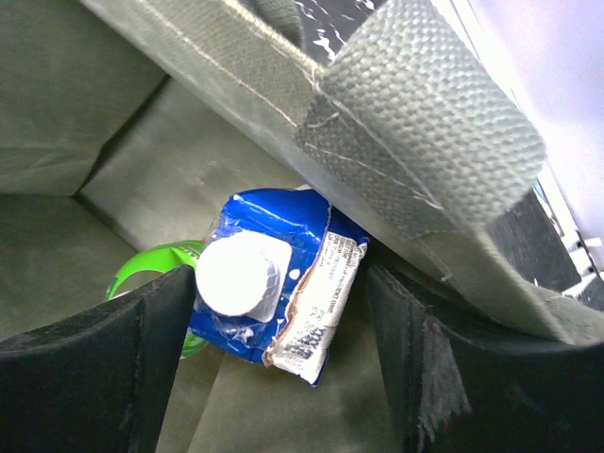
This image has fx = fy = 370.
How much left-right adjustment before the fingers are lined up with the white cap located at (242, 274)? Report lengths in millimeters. Left: 14 millimeters
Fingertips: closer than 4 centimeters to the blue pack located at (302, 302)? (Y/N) Y
